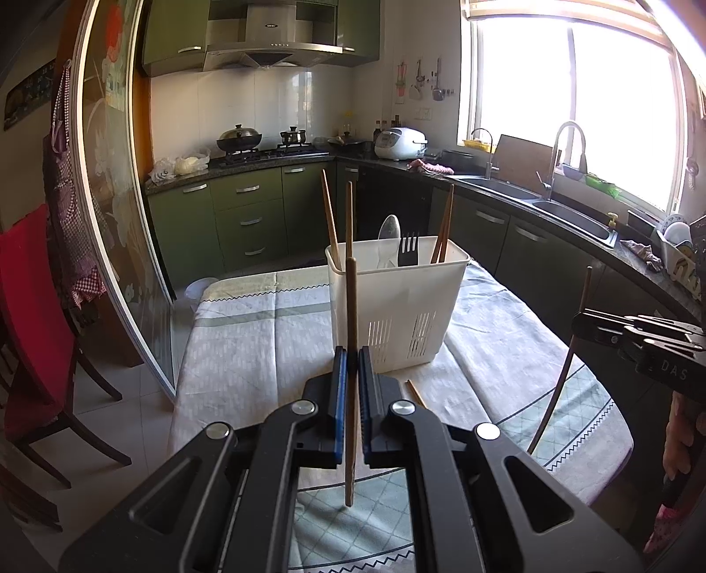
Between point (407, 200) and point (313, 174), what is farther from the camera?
point (313, 174)

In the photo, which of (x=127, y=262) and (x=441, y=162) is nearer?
(x=127, y=262)

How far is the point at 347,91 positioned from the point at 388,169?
135.1 centimetres

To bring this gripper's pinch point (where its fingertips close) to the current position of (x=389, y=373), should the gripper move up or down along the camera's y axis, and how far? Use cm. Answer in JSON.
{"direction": "down", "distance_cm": 7.3}

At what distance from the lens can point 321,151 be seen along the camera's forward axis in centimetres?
175.3

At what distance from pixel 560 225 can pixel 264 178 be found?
1.581 metres

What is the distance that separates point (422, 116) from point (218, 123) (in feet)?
4.964

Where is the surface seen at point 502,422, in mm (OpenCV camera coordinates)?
(182, 159, 260)

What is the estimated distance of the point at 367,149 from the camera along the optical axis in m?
1.816

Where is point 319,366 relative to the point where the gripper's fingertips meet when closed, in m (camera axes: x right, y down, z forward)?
(-0.040, 0.066, 0.212)

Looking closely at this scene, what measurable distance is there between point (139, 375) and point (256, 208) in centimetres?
123.8

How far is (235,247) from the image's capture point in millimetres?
1680

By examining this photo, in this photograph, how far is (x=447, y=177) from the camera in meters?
1.110

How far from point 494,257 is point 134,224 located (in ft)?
5.312

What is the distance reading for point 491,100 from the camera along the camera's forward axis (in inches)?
48.73

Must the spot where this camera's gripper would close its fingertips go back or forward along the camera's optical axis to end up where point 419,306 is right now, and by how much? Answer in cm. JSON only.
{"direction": "forward", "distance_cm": 14.7}

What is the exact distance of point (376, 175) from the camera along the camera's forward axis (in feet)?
4.671

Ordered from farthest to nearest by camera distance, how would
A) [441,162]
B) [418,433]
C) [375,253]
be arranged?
[441,162] > [375,253] > [418,433]

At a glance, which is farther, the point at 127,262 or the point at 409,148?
the point at 409,148

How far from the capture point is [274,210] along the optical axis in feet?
5.564

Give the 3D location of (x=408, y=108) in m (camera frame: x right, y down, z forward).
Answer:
(0.432, -1.340, 1.665)

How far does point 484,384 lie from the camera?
31.0cm

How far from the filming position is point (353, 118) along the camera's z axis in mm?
2073

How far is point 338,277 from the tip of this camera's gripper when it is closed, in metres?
0.117

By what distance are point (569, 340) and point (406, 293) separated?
2.905 feet

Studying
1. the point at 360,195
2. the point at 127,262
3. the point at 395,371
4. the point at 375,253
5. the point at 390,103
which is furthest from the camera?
the point at 390,103

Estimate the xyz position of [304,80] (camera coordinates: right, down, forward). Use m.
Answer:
(-0.382, -1.730, 1.748)
